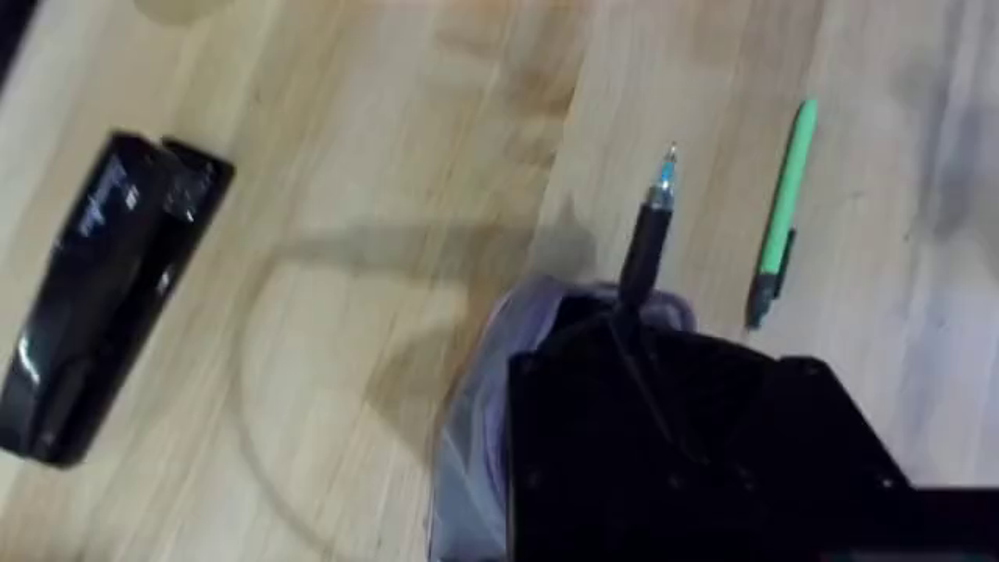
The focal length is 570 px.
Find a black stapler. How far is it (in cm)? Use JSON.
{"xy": [102, 297], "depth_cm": 27.2}
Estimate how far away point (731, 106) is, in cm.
34.7
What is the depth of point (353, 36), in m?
0.34
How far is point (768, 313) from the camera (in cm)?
33.2
